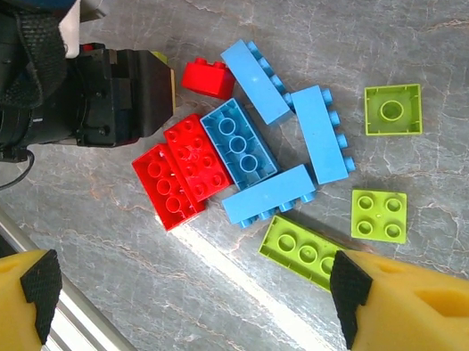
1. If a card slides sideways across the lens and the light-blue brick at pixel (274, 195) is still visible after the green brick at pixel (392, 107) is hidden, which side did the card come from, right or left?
Right
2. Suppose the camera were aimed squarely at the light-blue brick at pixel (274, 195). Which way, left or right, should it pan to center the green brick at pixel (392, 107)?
Right
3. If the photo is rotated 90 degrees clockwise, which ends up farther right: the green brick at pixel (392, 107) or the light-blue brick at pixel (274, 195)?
The green brick
